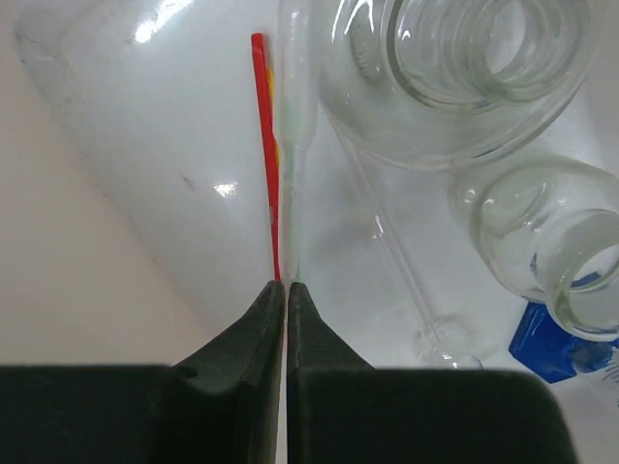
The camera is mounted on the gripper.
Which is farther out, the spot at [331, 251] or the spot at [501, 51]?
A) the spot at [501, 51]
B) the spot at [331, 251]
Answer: B)
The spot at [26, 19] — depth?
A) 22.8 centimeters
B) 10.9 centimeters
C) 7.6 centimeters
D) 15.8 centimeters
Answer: D)
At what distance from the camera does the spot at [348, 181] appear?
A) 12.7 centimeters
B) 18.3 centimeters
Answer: B)
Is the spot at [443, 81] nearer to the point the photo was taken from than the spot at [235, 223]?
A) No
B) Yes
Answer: B)
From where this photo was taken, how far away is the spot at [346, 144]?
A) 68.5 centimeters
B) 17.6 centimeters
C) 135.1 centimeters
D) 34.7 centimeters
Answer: B)
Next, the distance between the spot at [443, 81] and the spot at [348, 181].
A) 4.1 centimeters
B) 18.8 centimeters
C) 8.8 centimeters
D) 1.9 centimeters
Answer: C)
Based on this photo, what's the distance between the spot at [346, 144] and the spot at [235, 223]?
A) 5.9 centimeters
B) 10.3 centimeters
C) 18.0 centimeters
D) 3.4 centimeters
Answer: A)
